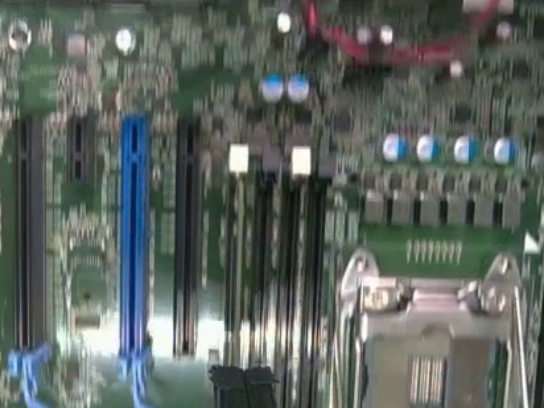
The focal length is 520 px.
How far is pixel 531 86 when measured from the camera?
0.680ft

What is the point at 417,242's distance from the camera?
0.209m

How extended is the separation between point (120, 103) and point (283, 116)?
0.062 meters

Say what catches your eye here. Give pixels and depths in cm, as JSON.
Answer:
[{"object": "empty processor socket", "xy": [431, 376], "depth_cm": 21.3}]

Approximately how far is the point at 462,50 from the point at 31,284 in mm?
189

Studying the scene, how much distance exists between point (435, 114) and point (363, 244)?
0.187 ft

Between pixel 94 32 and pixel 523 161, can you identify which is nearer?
pixel 94 32

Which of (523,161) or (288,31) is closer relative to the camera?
(288,31)

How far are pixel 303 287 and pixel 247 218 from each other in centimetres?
3.5

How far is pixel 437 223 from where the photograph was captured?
206 mm

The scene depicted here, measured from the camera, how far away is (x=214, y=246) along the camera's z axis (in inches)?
7.93

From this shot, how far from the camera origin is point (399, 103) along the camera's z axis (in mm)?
203

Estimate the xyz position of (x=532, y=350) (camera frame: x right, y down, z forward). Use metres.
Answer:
(0.102, 0.058, 0.217)

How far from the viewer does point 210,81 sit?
0.641 feet

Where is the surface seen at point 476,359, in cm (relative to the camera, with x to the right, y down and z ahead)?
(7.9, 6.1, 21.4)

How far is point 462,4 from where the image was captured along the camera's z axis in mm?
173

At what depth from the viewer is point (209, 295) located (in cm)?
20.3
